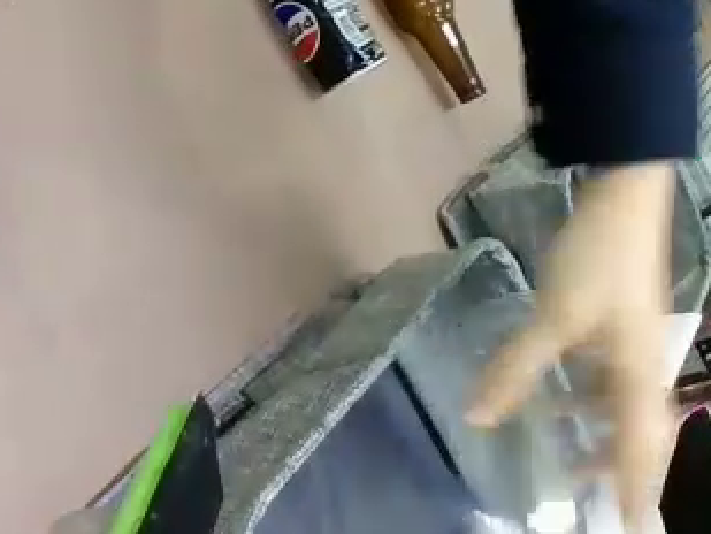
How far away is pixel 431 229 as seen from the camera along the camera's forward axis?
59.1cm

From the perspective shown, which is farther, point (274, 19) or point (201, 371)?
point (274, 19)

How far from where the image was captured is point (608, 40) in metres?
0.324

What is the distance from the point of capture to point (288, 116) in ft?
1.684

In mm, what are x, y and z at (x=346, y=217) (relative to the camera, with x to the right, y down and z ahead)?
(-6, -31, 521)

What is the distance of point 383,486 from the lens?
0.496 m

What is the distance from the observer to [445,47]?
645 millimetres

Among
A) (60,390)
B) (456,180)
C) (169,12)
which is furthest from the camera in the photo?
(456,180)

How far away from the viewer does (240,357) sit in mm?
435

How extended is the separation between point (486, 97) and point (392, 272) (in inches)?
10.84

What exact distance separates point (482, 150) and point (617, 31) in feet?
1.164

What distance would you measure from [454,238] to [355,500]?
21.2cm

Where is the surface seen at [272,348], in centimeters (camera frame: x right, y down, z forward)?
(-4.5, 4.5, 45.0)

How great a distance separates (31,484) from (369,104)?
0.354 meters

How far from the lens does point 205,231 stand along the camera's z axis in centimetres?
43.7

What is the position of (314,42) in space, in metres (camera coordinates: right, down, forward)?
(-0.028, -0.144, 0.519)

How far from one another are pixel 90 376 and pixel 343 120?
261 millimetres

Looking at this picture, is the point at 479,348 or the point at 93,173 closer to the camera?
the point at 93,173

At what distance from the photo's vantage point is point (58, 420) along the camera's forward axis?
35.5cm

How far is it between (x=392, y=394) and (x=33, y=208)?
0.842 ft

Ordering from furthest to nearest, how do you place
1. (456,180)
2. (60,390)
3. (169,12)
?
(456,180) → (169,12) → (60,390)

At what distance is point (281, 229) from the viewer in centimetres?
47.6

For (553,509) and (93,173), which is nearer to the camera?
(93,173)
